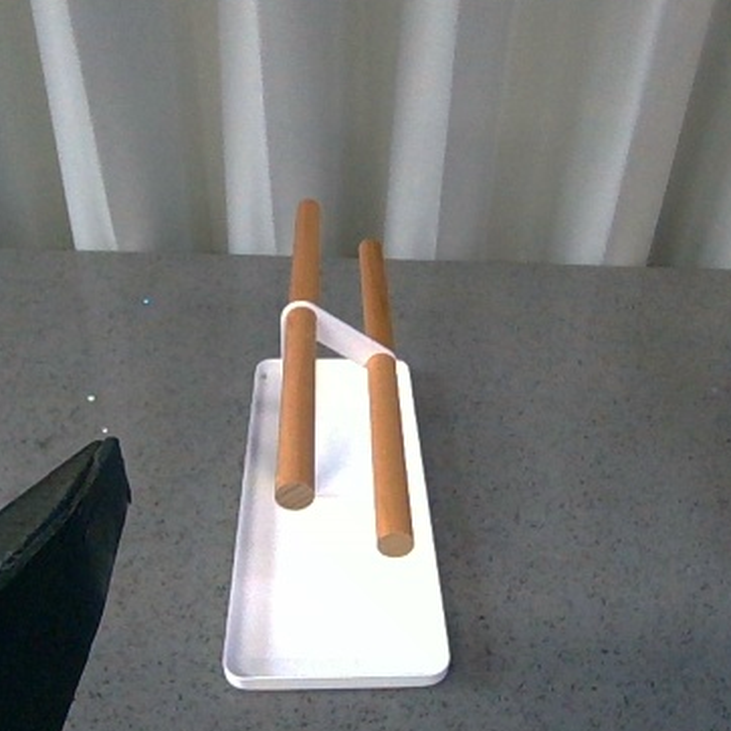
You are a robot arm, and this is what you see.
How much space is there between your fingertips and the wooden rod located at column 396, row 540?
22.2 cm.

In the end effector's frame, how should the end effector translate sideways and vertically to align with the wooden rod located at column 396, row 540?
Right 0.1 cm / down 16.5 cm.

